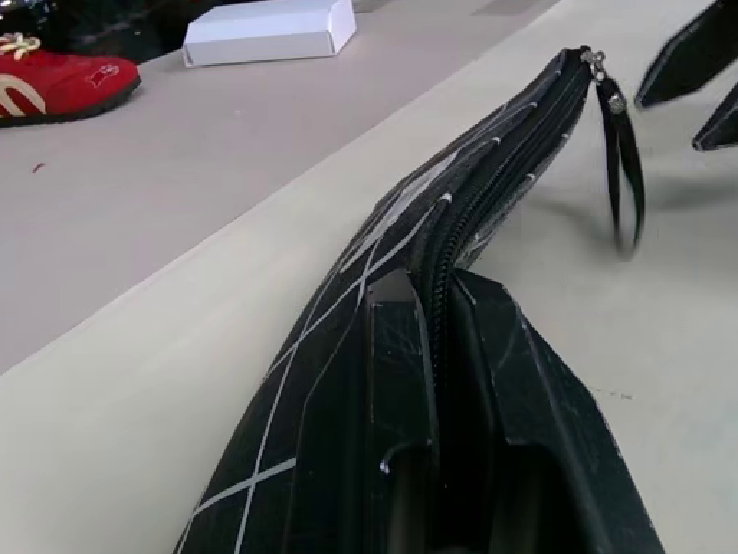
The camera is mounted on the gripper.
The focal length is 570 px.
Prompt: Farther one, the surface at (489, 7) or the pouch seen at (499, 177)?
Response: surface at (489, 7)

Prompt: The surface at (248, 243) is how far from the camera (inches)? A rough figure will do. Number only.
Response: 12

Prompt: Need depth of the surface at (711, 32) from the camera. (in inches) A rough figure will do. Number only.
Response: 9

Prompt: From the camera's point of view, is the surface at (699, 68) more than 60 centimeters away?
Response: No.

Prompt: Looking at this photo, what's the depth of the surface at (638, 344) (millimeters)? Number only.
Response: 197

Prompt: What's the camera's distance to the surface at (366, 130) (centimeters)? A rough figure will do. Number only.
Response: 39

